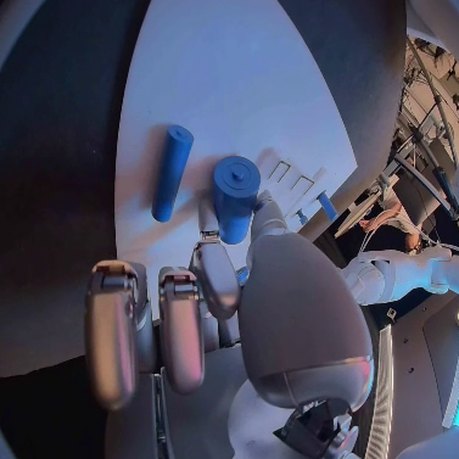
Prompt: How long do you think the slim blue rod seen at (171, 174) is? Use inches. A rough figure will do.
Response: 2 inches.

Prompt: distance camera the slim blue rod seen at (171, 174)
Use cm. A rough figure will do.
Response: 8 centimetres.

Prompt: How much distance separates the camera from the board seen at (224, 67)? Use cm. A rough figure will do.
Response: 6 centimetres.

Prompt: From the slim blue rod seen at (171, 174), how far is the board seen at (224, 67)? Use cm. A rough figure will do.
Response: 5 centimetres.

